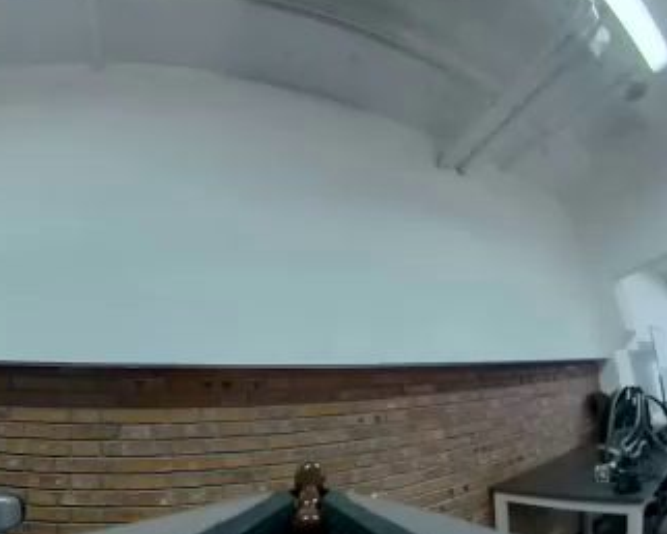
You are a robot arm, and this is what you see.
> Along the viewing direction, how far away is the spot at pixel [378, 280]? I need it in feet.
4.7 ft
> I want to know how far the spot at pixel [508, 468] is from the camera. I need it in feet.
4.6 ft
> Tell me the distance from the viewpoint to the spot at pixel [48, 390]. I need it in feet.
2.6 ft
> What distance is the spot at pixel [442, 479] from the camera at? I need it in feet.
4.0 ft
> Find the depth of the spot at pixel [523, 340]. I need it in feet.
5.6 ft
> Please estimate how far the spot at pixel [338, 359] lies from the spot at pixel [508, 468]. I need it in feet.
4.2 ft
> For the log: distance between the spot at pixel [442, 479] and the spot at pixel [189, 290]? I need it in feet.
4.6 ft
